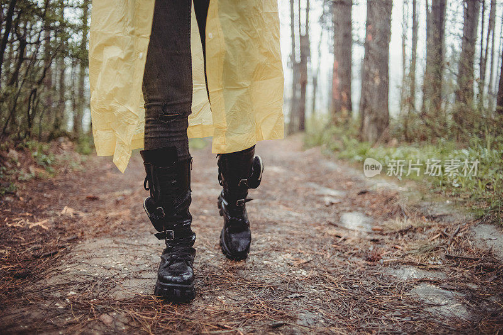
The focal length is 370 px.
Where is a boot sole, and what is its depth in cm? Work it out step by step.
Pixel: (175, 291)
Opposite edges: (154, 290), (195, 293)
Size in the image = √((195 − 154)² + (293 − 290)²) = 41 px
Real size ≈ 10.1 cm
Depth = focal length × real size / size in the image = 370 × 10.1 / 41 = 91.1 cm
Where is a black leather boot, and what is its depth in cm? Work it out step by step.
Pixel: (171, 221)
Opposite edges: (163, 148), (179, 300)
Size in the image = √((179 − 163)² + (300 − 148)²) = 153 px
Real size ≈ 39.6 cm
Depth = focal length × real size / size in the image = 370 × 39.6 / 153 = 95.8 cm
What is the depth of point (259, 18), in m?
1.009
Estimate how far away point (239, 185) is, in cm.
115.5
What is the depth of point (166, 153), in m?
0.921
